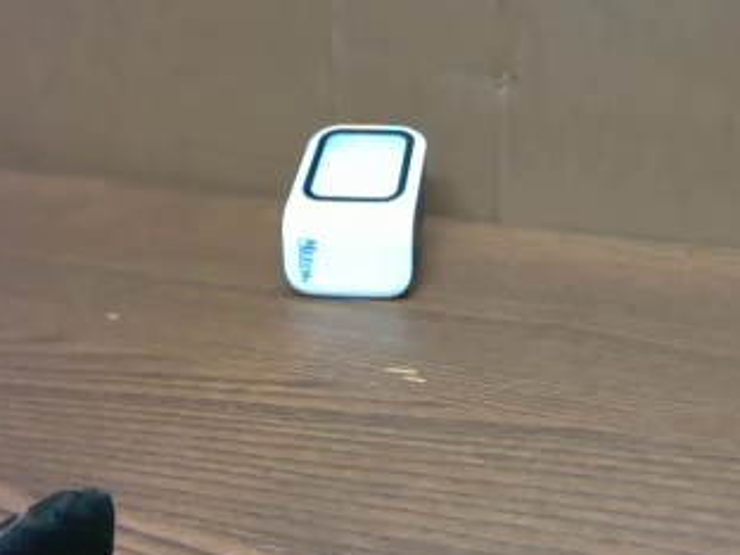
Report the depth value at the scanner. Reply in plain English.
From the lens, the scanner is about 523 millimetres away.
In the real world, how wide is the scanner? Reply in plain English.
The real-world width of the scanner is close to 93 millimetres.
